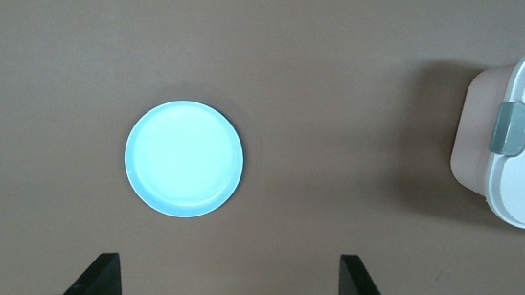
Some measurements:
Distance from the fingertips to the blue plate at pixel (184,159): 18 inches.
